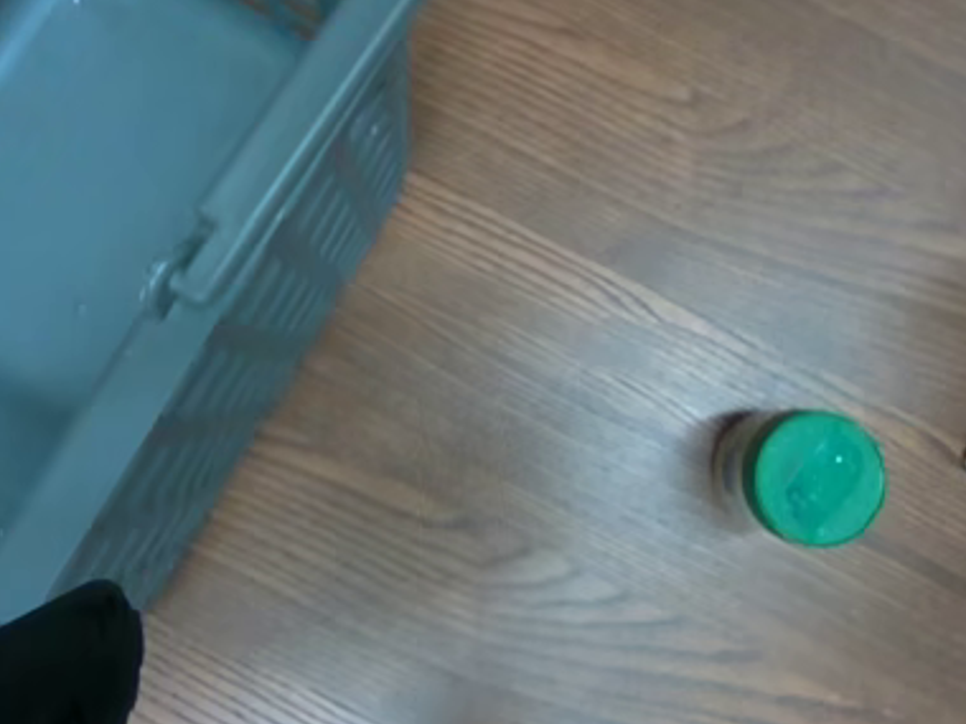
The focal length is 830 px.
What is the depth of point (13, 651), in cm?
7.4
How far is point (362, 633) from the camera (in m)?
0.45
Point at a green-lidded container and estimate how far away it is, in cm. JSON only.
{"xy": [796, 458], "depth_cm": 39.4}
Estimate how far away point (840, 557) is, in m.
0.48
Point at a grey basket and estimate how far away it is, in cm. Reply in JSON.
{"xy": [85, 171], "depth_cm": 46.1}
